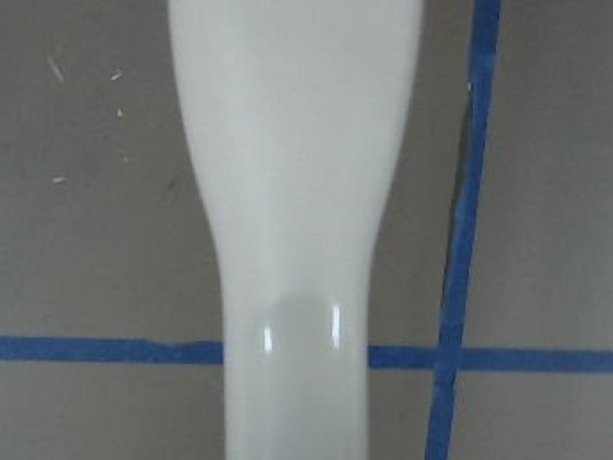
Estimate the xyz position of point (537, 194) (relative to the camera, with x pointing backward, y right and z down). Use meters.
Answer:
(-0.328, 0.088, -0.013)

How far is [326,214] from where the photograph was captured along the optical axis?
0.118m

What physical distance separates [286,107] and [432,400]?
0.247 metres

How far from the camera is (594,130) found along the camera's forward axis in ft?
1.069

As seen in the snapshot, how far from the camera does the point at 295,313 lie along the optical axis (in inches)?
4.70

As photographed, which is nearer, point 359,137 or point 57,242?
point 359,137

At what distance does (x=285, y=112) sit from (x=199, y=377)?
225 millimetres

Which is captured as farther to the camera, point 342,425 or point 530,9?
point 530,9

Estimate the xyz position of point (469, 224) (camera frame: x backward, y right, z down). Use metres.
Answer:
(-0.326, 0.062, -0.002)

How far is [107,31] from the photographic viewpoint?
294mm

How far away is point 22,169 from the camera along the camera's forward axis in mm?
298

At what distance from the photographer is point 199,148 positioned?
12.2 cm

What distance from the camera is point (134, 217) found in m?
0.308

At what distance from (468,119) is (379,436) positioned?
5.15 inches

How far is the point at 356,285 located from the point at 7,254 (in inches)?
8.54

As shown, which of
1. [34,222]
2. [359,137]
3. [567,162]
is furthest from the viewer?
[567,162]

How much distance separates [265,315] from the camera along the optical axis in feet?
0.394

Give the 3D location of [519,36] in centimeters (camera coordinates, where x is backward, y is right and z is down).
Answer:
(-31.4, 7.7, -7.0)

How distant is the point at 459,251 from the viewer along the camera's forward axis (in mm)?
328

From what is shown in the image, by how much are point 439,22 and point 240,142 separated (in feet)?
0.689

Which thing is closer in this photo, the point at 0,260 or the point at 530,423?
the point at 0,260

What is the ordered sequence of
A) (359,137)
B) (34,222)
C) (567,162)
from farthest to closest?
(567,162) → (34,222) → (359,137)
